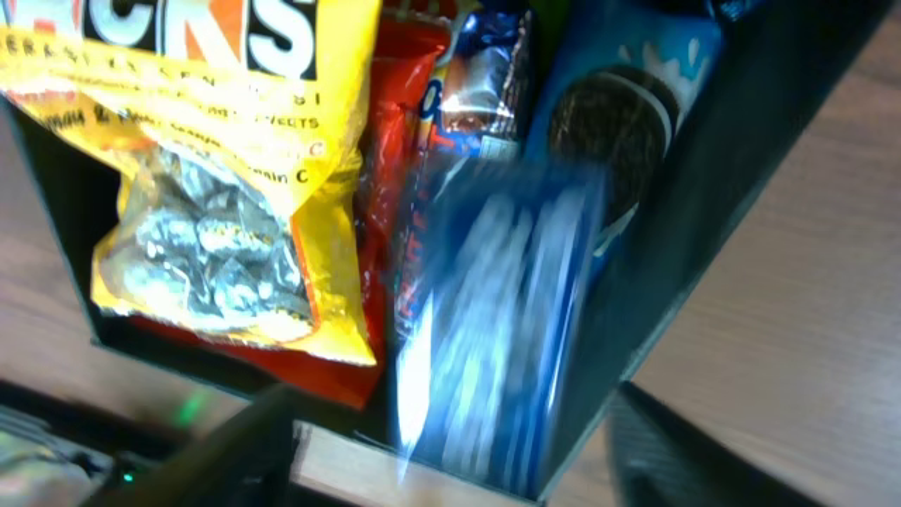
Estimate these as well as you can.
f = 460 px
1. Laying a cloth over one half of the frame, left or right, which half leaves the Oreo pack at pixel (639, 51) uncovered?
left
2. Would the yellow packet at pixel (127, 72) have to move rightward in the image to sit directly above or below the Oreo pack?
yes
